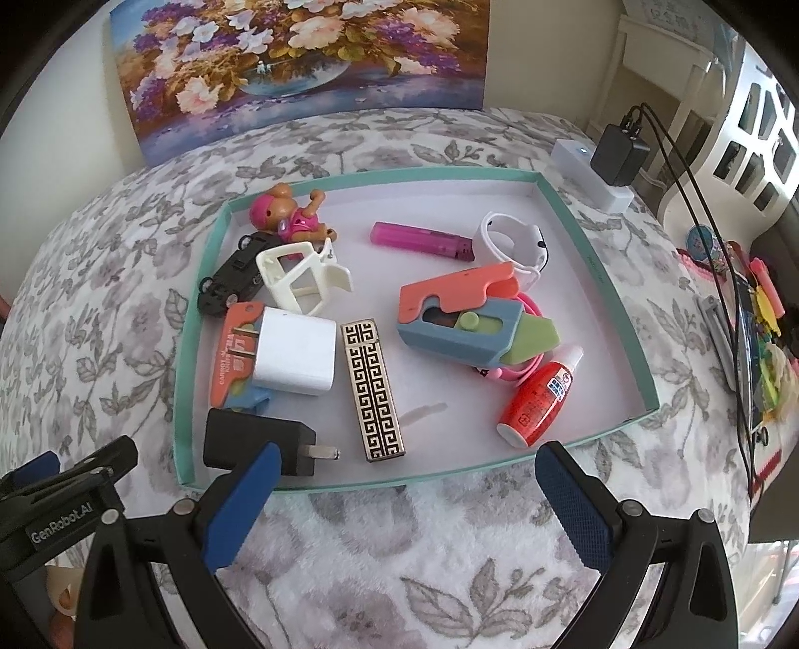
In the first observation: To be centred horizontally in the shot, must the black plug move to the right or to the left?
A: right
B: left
B: left
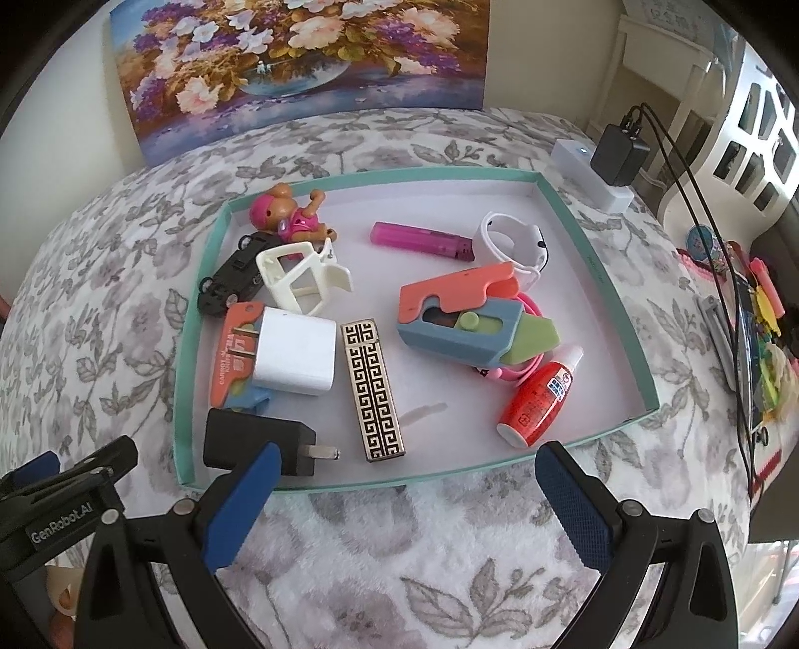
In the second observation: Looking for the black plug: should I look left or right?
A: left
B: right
B: right
